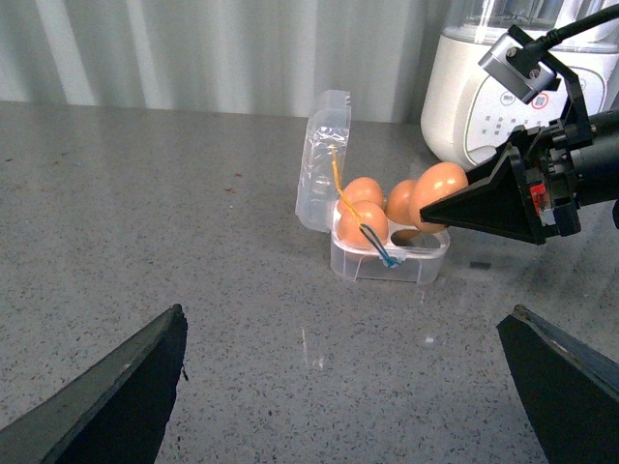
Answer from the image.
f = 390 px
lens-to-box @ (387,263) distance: 0.302 metres.
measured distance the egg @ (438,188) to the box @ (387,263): 0.068 metres.
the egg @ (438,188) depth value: 0.291 metres.
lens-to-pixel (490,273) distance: 0.352 metres.
